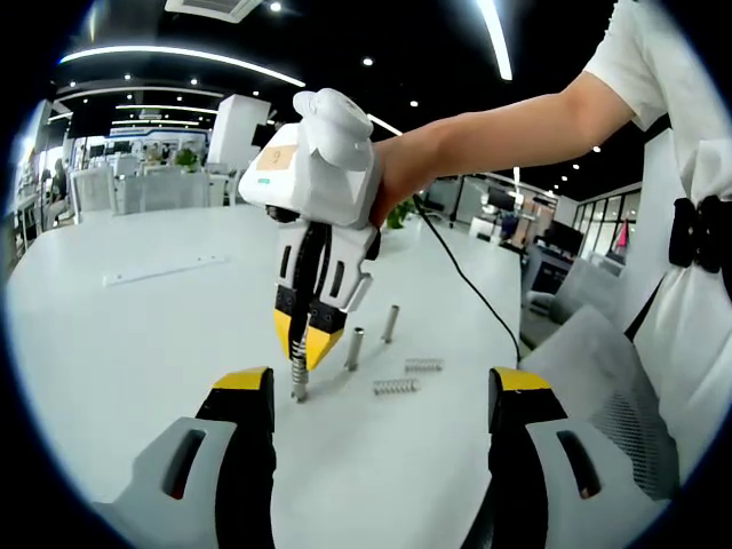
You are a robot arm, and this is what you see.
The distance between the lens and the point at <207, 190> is 86.7 centimeters.
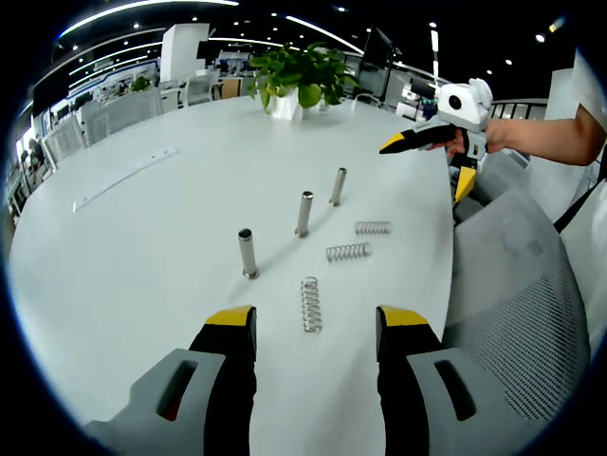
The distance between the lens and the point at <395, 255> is 24.2 centimeters.
